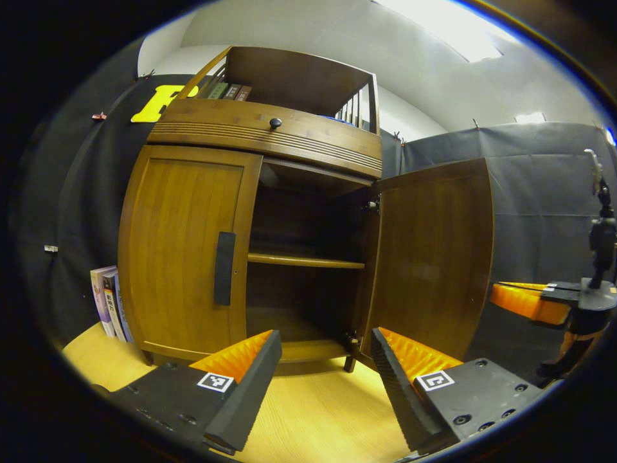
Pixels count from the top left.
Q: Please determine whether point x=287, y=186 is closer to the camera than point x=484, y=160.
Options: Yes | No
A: No
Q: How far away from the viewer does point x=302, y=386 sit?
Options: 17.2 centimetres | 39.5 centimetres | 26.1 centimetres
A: 39.5 centimetres
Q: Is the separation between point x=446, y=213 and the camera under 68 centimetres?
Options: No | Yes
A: Yes
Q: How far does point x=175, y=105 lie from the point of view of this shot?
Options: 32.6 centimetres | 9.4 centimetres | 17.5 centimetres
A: 32.6 centimetres
